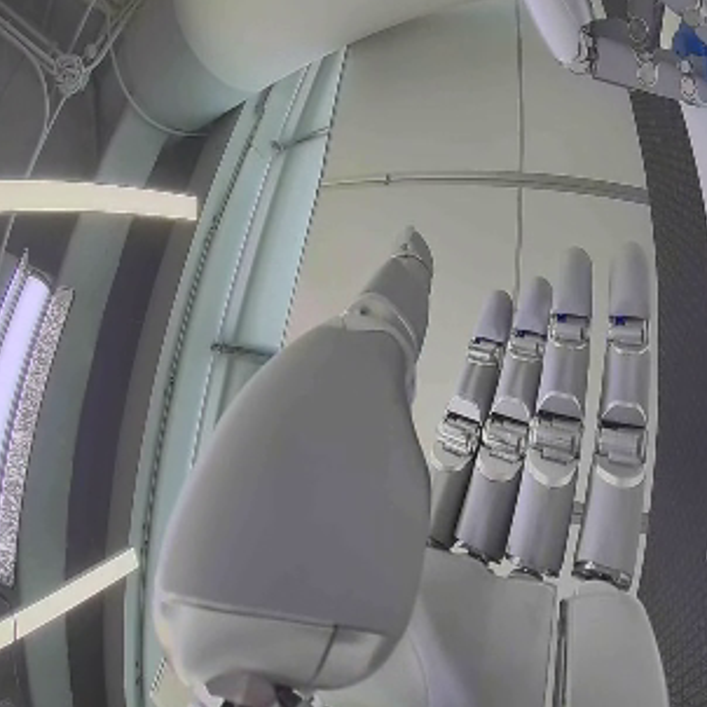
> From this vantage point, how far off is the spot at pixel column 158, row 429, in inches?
68.8 inches
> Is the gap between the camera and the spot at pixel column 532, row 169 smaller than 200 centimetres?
yes
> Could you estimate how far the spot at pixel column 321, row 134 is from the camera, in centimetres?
201.8 centimetres
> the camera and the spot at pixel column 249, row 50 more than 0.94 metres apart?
yes
